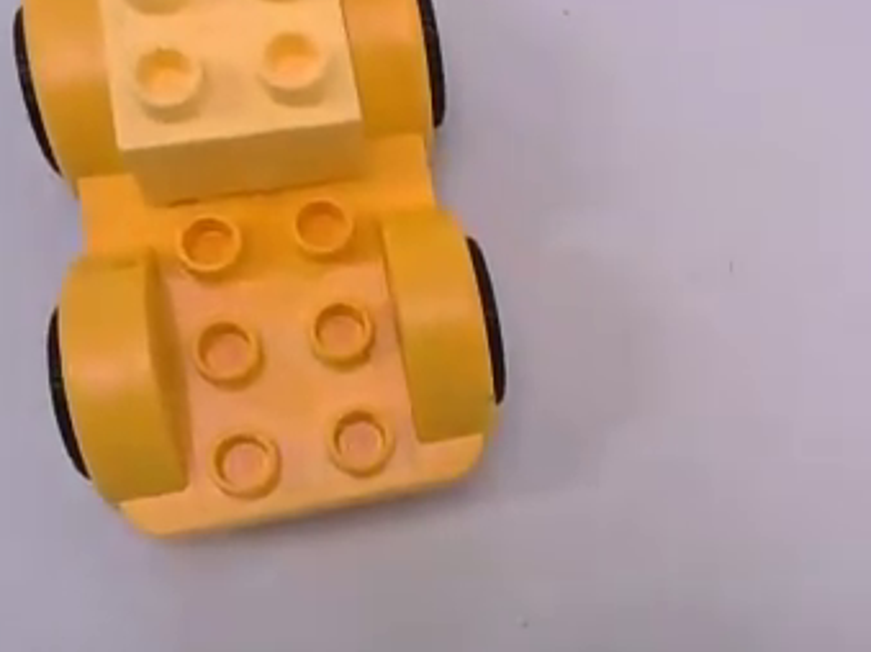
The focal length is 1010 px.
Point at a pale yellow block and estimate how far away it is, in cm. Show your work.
Pixel: (227, 39)
Edges: (106, 57), (343, 28)
Apparent size = sqrt((343 - 106)**2 + (57 - 28)**2) = 239 px
Actual size ~ 3.2 cm
Depth = focal length * actual size / apparent size = 1010 * 3.2 / 239 = 13.5 cm
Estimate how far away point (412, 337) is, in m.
0.139
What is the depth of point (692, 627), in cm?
16.6
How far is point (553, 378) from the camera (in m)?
0.172
